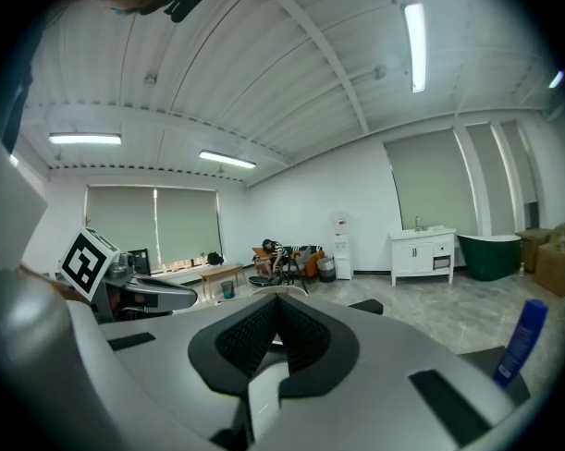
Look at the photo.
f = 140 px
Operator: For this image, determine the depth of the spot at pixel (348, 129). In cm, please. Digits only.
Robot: 220.3
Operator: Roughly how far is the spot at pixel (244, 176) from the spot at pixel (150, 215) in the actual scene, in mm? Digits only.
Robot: 2665
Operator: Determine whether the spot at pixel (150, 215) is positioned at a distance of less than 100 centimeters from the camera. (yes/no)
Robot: No.
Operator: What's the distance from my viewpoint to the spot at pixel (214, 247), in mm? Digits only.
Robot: 3572
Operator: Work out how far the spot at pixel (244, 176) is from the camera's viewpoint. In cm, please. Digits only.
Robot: 386.1
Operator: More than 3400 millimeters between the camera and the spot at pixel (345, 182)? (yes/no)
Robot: No.
